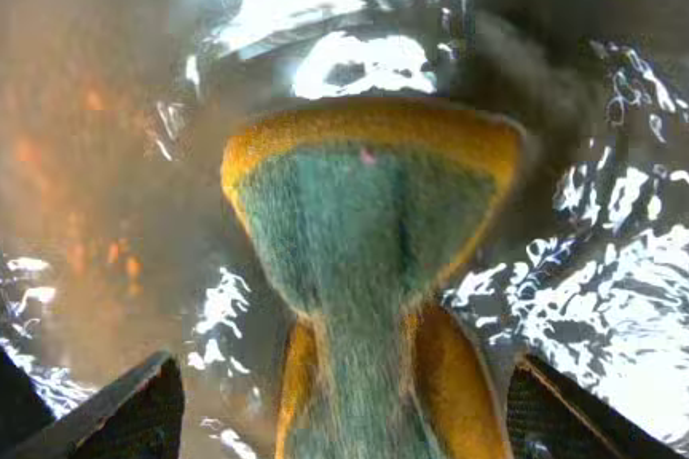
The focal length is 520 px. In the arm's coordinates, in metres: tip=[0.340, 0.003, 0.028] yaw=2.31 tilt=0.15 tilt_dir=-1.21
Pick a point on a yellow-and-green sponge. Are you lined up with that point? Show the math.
Yellow-and-green sponge: at (372, 239)
Where the gripper would land: (341, 380)
Offset right in the image ≈ 0.005 m
Offset up in the image ≈ 0.029 m
Image right, in the arm's axes = (cos(yaw), sin(yaw)) = (cos(2.31), sin(2.31)) = (-0.674, 0.739)
Image up, in the arm's axes = (-sin(yaw), cos(yaw)) = (-0.739, -0.674)
Move = offset right * image right + offset up * image up = 0.005 * (-0.674, 0.739) + 0.029 * (-0.739, -0.674) = (-0.025, -0.016) m
Goal = tip + move = (0.340, 0.003) + (-0.025, -0.016) = (0.315, -0.013) m
Length of the move = sqrt((-0.025)^2 + (-0.016)^2) = 0.030 m
Lined up (within 0.02 m)? 0.030 >= 0.02, so no
